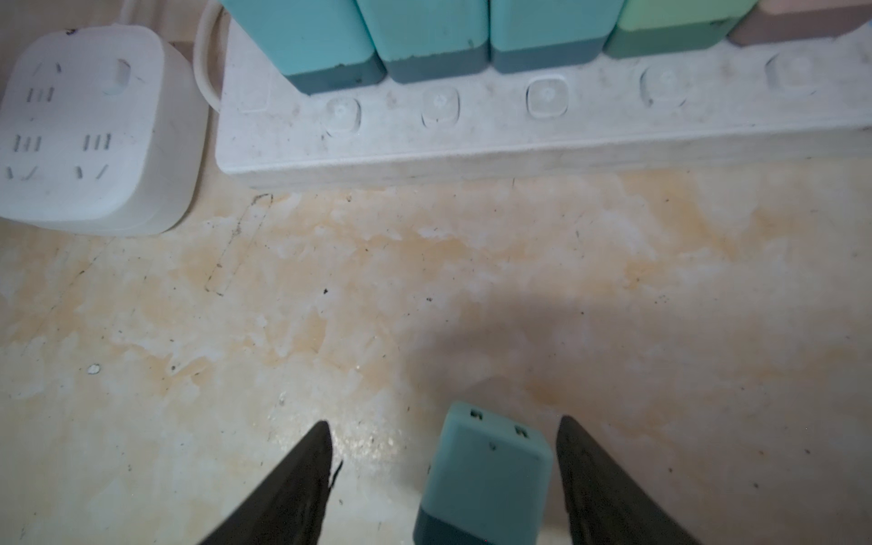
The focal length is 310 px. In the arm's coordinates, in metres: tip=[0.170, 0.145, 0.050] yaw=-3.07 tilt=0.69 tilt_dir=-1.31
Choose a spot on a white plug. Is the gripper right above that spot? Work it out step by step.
White plug: pixel (104, 108)
Where the gripper would land: (444, 426)
Error right in the picture ≈ -0.164 m
Error up in the picture ≈ 0.130 m
Picture right, in the arm's axes = (cos(yaw), sin(yaw)) = (cos(-3.07), sin(-3.07)) = (-0.997, -0.072)
Picture up, in the arm's axes = (-sin(yaw), cos(yaw)) = (0.072, -0.997)
Move = error right * picture right + error up * picture up = -0.164 * (-0.997, -0.072) + 0.130 * (0.072, -0.997) = (0.173, -0.118) m
Target = tip + move = (0.170, 0.145) + (0.173, -0.118) = (0.343, 0.027) m
Length of the move = sqrt(0.173^2 + (-0.118)^2) = 0.209 m
Lined up (within 0.02 m)? 0.209 >= 0.02, so no
